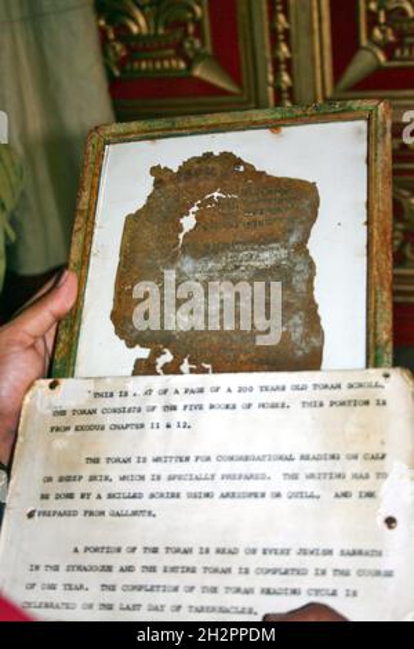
Query: How wide is the aged parchment fragment at pixel column 222, row 249, so I know how far to open the claw? Use centimetres. Round it.
Result: approximately 12 centimeters
Query: Quick one: is the wooden picture frame at pixel column 296, row 153 under 30 centimeters wide?
Result: yes
Query: I'm curious how wide the framed torah fragment at pixel column 233, row 245 is. Use centimetres. Round it.
Result: approximately 18 centimeters
Query: the depth at the aged parchment fragment at pixel column 222, row 249? Use centimetres. Round it.
Result: approximately 68 centimeters
